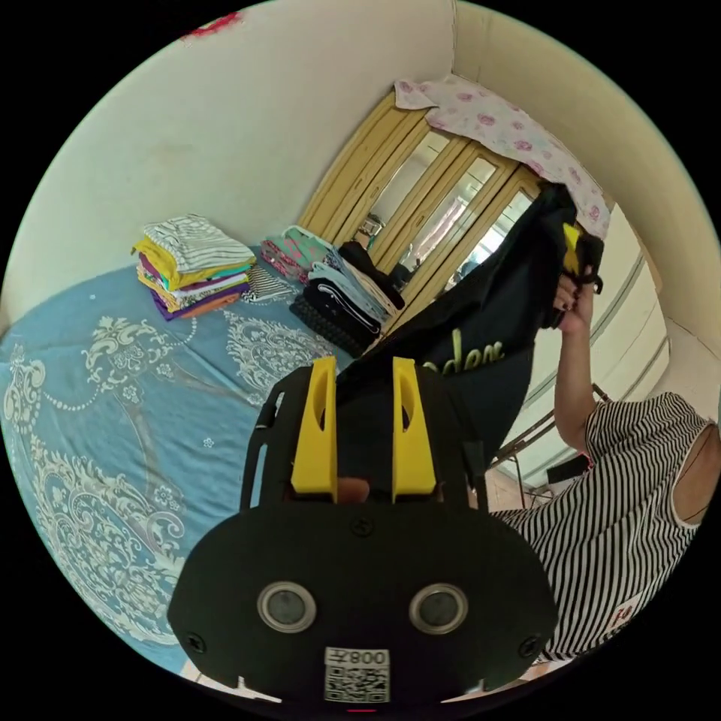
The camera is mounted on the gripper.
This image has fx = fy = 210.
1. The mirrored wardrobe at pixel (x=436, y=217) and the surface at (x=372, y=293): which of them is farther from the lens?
The mirrored wardrobe at pixel (x=436, y=217), I'd say.
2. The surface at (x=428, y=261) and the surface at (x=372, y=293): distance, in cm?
Estimated: 92.7 cm.
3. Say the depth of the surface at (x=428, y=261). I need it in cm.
Close to 156.2 cm.
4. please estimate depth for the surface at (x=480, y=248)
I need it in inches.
Its depth is about 56.2 in.
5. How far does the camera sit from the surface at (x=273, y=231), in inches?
Around 57.0 in.
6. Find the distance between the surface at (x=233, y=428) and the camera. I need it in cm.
The camera is 52.1 cm from the surface at (x=233, y=428).
